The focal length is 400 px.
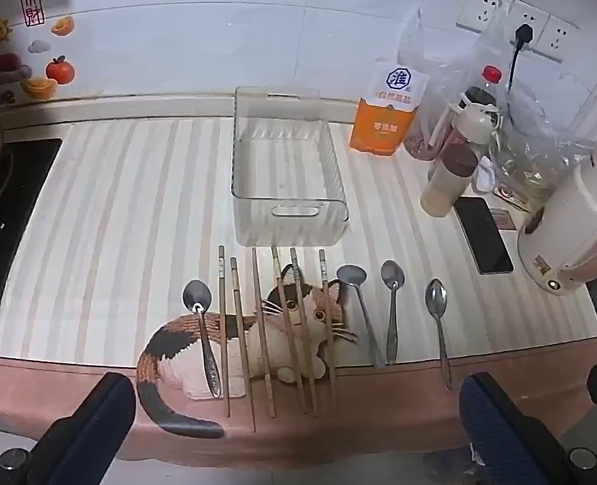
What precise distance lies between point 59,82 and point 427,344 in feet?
2.527

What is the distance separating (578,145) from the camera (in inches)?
22.26

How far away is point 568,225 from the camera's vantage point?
0.497 meters

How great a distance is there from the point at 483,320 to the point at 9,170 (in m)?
0.780

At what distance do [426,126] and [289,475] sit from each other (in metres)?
1.005

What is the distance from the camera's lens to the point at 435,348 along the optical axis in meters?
0.497

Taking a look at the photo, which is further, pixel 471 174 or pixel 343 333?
pixel 471 174

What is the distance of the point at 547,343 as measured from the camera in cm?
52.4

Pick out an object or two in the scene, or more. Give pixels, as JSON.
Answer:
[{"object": "clear plastic basket", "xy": [288, 172]}, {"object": "table", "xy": [517, 389]}]

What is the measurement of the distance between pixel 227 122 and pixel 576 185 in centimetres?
60.6

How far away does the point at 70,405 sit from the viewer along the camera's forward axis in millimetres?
385

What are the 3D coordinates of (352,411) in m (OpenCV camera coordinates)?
(0.064, 0.200, 0.436)

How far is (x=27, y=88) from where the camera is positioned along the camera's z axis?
1.943ft

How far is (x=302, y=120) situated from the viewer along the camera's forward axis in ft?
2.369

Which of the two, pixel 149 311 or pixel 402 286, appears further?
pixel 402 286

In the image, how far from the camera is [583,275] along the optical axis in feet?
1.560

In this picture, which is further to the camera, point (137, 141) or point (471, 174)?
point (137, 141)

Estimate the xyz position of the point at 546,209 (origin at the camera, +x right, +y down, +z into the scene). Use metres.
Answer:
(0.407, -0.060, 0.559)
